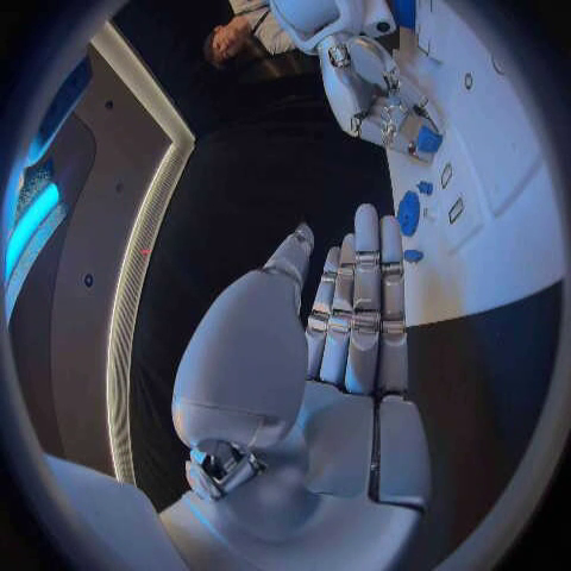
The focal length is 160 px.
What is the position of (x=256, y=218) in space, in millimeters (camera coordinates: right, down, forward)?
(-166, -277, 793)

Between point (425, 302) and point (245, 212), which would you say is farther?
point (245, 212)

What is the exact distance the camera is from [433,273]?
0.15 meters

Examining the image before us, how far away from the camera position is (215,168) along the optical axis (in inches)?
39.62

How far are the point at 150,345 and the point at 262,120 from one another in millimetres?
1570

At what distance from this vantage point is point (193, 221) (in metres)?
0.92

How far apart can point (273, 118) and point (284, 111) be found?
0.11 metres

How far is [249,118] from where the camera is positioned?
1.08 metres

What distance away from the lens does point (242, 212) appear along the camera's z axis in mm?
838

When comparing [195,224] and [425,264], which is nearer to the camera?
[425,264]

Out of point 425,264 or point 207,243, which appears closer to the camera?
point 425,264

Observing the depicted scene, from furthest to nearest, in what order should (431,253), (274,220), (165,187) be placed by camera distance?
(165,187) > (274,220) > (431,253)

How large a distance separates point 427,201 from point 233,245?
783 mm

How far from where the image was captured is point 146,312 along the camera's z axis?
0.85 metres

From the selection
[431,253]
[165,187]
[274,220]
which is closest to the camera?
[431,253]

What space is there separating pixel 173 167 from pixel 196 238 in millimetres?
859

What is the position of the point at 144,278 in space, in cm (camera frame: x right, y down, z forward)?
(-105.5, -4.0, 90.1)

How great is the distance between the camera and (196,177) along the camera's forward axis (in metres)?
1.04

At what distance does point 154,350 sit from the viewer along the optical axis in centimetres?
77.6

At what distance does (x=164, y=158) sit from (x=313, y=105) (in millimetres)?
1359

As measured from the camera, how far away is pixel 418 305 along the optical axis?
7.66 inches

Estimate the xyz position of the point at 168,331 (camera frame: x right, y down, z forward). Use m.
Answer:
(-0.708, 0.215, 0.780)

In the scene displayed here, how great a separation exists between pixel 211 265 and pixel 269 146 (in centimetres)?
73.1
